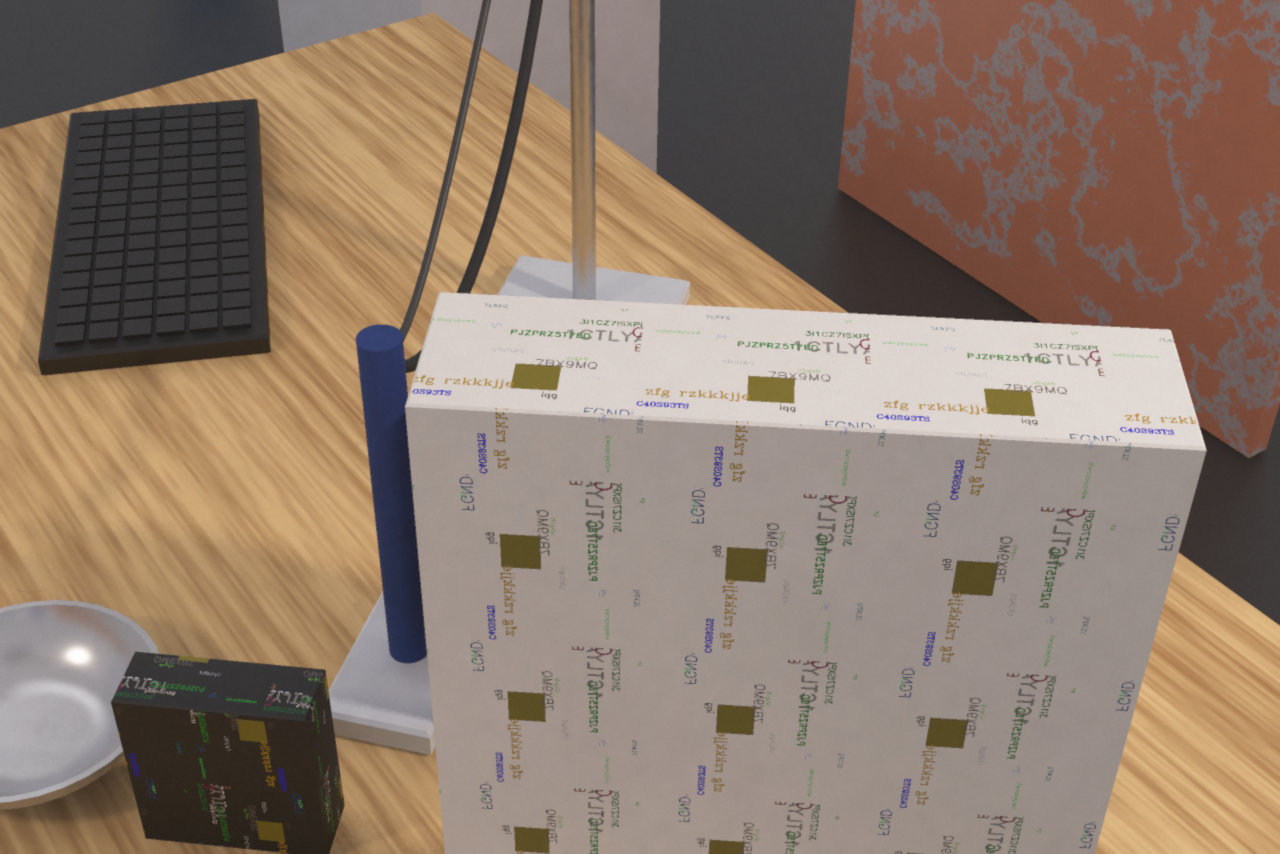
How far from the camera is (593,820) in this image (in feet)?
1.894

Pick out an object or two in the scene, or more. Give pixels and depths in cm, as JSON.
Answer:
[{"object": "box", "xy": [230, 752], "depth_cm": 69.4}]

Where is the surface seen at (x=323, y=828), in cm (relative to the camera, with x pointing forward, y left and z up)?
(71.8, 13.1, -16.7)

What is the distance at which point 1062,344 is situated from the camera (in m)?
0.501

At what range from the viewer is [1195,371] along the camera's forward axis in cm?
204.2

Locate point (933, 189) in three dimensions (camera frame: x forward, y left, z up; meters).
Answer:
(2.323, -0.395, 0.319)

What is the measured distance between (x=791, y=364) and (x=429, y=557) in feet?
0.395

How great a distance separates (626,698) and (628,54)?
1.810 m

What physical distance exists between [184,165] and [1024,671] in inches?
31.50

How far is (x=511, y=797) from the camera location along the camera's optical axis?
0.573 m

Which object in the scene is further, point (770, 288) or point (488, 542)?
point (770, 288)

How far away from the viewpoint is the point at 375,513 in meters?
0.749

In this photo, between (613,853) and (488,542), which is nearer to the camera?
(488,542)

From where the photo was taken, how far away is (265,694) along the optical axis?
687 millimetres

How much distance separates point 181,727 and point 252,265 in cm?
43.9

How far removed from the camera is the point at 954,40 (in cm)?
218.8

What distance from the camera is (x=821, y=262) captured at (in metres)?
2.348

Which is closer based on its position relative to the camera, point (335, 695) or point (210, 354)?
point (335, 695)
